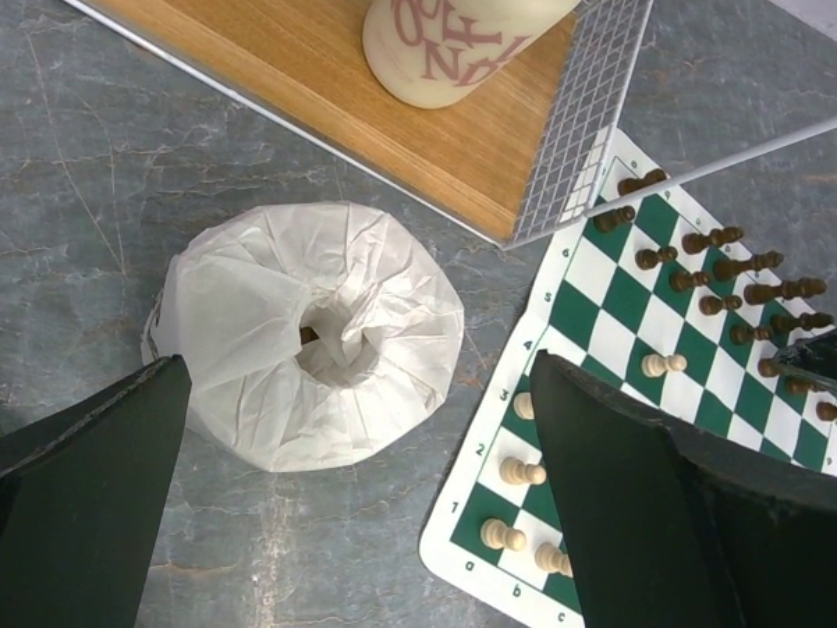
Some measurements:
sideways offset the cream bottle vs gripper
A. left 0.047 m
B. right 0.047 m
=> B. right 0.047 m
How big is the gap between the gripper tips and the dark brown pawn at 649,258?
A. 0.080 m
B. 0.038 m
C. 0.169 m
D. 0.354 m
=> D. 0.354 m
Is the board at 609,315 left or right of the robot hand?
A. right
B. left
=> A. right
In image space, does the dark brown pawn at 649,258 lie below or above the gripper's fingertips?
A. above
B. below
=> A. above
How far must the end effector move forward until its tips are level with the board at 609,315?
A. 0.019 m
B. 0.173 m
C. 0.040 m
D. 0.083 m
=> B. 0.173 m
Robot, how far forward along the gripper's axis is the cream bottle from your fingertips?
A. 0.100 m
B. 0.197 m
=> B. 0.197 m
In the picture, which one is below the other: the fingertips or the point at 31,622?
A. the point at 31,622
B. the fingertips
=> A. the point at 31,622
